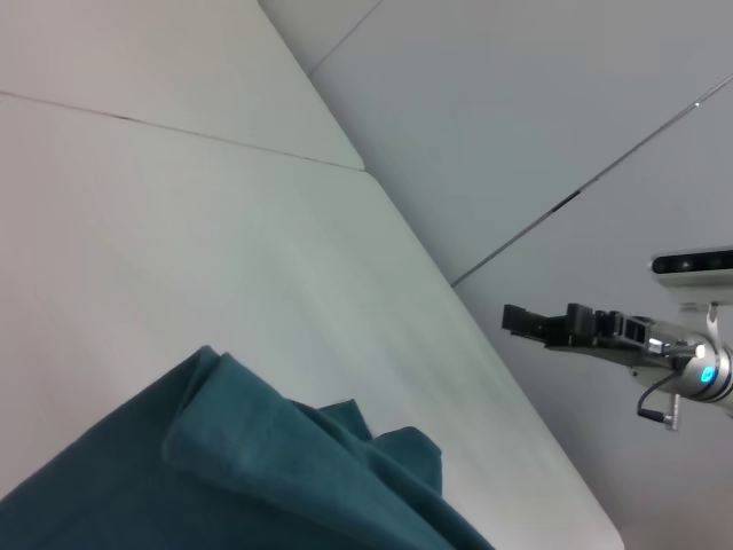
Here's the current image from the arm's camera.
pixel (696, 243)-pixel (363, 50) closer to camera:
pixel (696, 243)
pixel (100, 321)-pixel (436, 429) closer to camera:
pixel (100, 321)
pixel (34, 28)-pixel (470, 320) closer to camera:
pixel (34, 28)
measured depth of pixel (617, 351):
483 mm
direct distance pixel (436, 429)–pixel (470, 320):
286 mm
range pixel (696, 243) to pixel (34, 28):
729 mm
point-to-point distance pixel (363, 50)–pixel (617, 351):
669 mm
